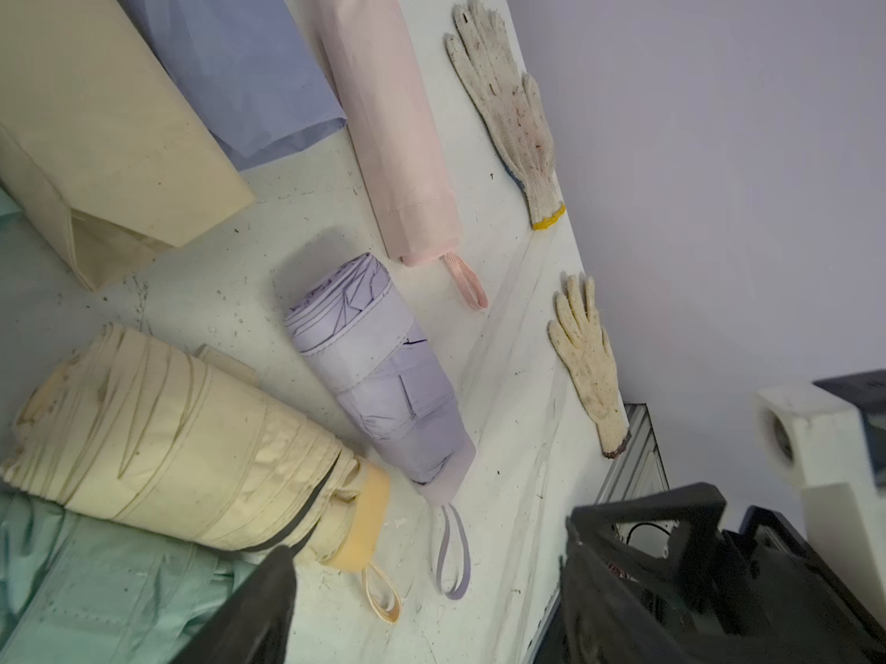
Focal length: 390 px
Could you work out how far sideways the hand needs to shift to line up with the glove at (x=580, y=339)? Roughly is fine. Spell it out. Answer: Right: one hundred seventy-four millimetres
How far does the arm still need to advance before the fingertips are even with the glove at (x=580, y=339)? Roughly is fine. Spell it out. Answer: Three hundred sixty-seven millimetres
